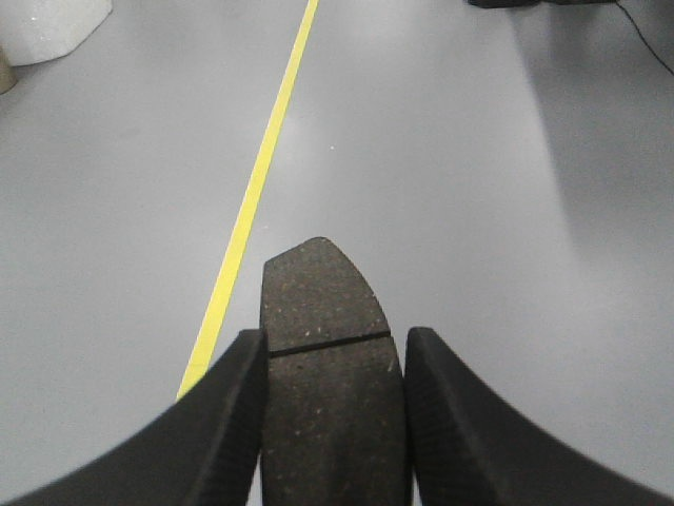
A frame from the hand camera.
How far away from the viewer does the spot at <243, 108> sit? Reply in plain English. Measured from the camera, the spot at <243, 108> is 2.123 meters away.
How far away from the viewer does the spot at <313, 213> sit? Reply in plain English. Measured from the camera, the spot at <313, 213> is 1.632 meters away.
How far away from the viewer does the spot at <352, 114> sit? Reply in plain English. Measured from the camera, the spot at <352, 114> is 2.016 meters away.
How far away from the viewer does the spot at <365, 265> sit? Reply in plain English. Measured from the camera, the spot at <365, 265> is 1.457 meters away.
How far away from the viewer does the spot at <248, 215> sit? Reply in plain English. Measured from the camera, the spot at <248, 215> is 1.654 meters away.
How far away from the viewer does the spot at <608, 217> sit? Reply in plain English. Measured from the camera, the spot at <608, 217> is 1.507 meters away.
